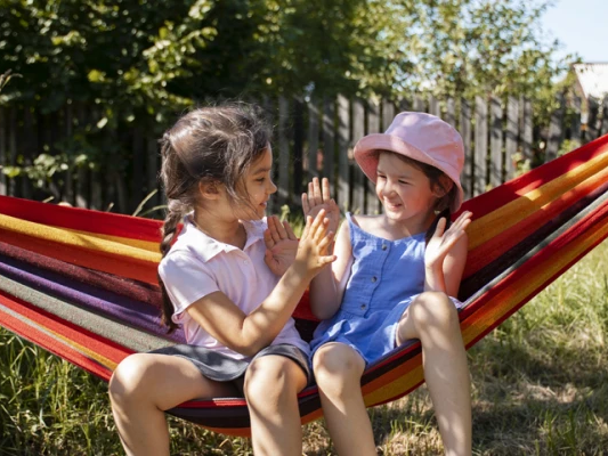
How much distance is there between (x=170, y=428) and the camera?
2.58 metres

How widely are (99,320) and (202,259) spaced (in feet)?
1.32

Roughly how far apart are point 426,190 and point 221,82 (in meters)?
3.88

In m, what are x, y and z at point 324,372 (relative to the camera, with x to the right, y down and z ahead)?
(0.05, 0.32, 1.85)

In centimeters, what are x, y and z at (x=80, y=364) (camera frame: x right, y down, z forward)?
(-56, 34, 210)

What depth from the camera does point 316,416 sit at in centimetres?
192

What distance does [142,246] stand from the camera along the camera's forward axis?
241 cm

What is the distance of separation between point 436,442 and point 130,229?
3.79 ft

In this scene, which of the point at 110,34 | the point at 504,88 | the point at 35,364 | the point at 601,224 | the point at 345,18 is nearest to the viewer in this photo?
the point at 601,224

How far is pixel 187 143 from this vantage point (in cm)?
203

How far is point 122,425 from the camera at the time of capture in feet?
6.03

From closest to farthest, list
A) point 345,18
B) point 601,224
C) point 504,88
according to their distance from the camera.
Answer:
point 601,224 → point 504,88 → point 345,18

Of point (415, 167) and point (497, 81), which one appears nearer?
point (415, 167)

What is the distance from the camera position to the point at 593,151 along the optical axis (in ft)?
8.21

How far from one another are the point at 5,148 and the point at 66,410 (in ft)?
13.3

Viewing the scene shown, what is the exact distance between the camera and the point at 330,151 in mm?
6378

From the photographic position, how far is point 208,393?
1897mm

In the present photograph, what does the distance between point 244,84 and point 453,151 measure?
3.97m

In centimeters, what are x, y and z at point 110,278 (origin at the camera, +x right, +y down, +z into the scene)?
(-54, 14, 231)

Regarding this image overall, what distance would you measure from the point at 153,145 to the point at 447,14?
135 inches

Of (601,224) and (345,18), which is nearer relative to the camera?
(601,224)

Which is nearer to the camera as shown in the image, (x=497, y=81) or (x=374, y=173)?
(x=374, y=173)

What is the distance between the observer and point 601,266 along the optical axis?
4237 mm
